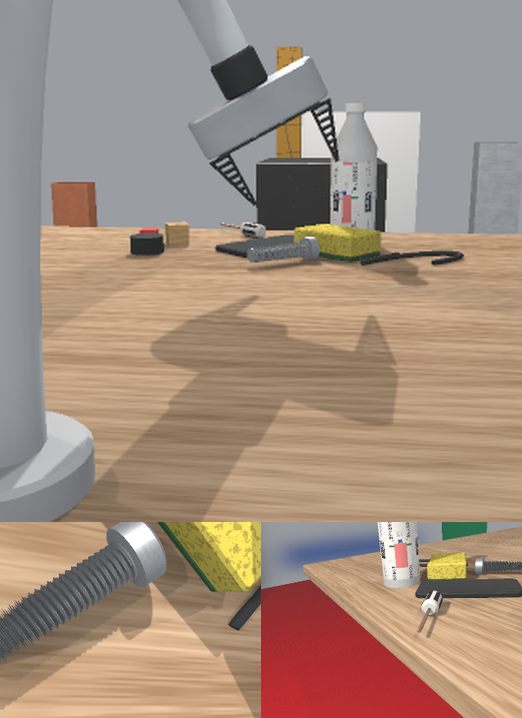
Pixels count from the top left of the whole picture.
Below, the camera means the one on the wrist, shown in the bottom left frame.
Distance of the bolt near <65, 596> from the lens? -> 17.8 cm.
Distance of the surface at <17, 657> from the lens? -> 19.5 cm.
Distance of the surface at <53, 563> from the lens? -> 19.9 cm.
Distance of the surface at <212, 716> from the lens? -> 23.5 cm.
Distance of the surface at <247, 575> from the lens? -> 19.8 cm.
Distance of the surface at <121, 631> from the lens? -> 21.2 cm.
